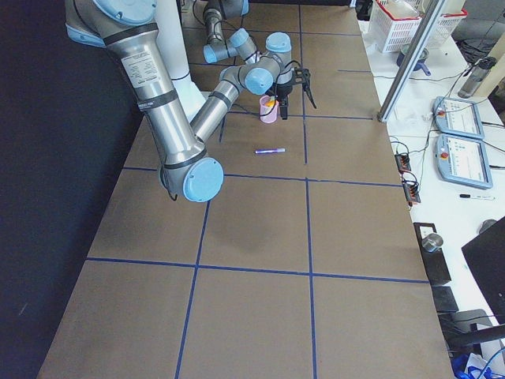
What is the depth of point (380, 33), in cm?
194.6
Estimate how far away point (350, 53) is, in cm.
179.7
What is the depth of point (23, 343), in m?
0.904
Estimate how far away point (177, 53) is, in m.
1.187
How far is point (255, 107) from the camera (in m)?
1.499
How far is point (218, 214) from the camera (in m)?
1.145
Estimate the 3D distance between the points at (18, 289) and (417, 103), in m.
1.994
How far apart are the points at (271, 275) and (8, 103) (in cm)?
90.1
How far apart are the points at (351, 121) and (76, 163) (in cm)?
122.4
